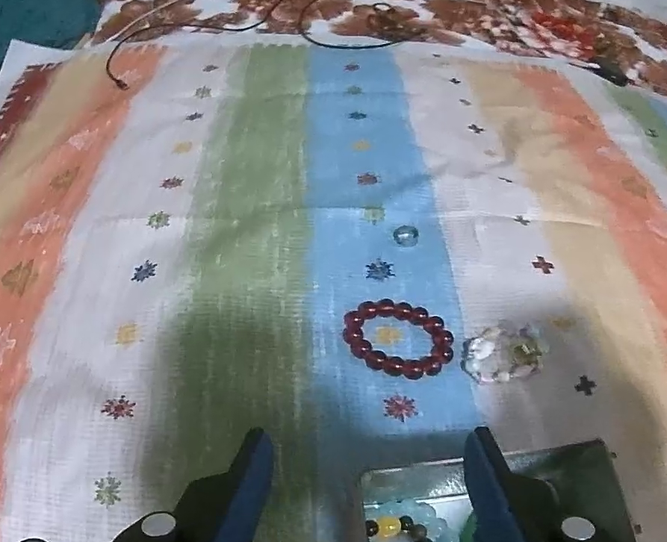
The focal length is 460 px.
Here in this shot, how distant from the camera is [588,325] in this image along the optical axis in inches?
13.12

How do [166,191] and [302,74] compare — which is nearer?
[166,191]

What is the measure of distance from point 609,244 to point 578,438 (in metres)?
0.22

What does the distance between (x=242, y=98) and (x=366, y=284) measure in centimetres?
31.3

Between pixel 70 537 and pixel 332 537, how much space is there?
0.531 feet

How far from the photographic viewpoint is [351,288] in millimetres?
351

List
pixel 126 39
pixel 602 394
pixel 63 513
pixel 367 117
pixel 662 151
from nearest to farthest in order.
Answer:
pixel 63 513 → pixel 602 394 → pixel 367 117 → pixel 662 151 → pixel 126 39

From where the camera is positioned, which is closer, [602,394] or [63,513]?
[63,513]

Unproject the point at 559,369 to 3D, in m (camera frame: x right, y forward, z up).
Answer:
(0.168, 0.306, -0.071)

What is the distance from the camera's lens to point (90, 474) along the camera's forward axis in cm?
23.7

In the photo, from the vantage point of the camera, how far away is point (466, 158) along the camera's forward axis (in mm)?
469

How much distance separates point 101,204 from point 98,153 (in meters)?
0.10

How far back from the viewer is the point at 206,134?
0.47m

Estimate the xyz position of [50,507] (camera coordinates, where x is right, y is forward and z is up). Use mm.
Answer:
(-182, 219, -140)

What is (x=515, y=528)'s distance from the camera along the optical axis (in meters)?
0.07

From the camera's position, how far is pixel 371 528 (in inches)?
8.77

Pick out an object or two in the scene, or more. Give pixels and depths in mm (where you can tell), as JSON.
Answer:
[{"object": "teal garment", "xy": [9, 7]}, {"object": "dark red bead bracelet", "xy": [399, 337]}, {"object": "pale shell bracelet", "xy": [506, 351]}, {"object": "striped cloth", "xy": [240, 254], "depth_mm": 362}, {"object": "open metal tin", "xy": [573, 463], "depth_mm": 217}, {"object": "small clear glass bead", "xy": [406, 235]}]

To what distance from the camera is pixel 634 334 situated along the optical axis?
330 millimetres
